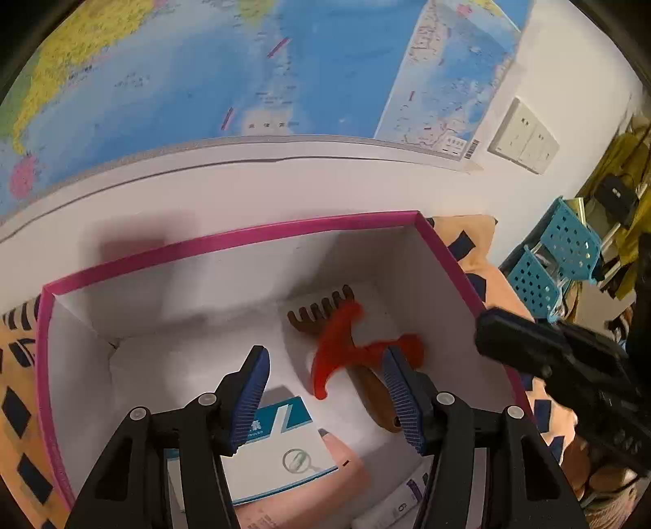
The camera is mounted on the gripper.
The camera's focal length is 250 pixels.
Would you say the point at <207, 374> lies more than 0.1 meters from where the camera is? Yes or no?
yes

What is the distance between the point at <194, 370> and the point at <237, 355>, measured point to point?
0.041 meters

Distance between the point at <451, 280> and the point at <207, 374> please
0.212 meters

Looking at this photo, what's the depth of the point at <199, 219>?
0.175 meters

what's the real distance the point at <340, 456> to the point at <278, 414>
0.063 meters

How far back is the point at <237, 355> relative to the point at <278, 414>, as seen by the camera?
0.034 meters

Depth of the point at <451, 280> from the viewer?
0.181 meters

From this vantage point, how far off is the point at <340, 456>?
0.167 meters

